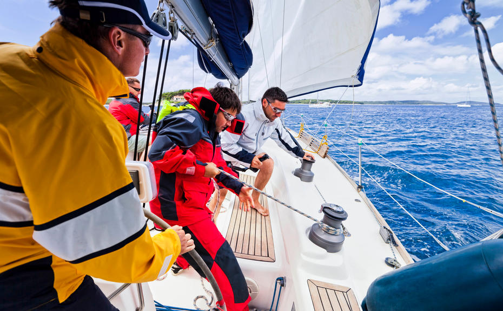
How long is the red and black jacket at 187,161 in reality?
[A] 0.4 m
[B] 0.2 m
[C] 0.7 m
C
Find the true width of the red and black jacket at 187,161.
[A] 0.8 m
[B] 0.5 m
B
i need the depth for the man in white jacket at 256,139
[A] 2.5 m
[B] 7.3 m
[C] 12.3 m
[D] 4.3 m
A
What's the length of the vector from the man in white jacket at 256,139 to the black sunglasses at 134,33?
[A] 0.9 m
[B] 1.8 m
B
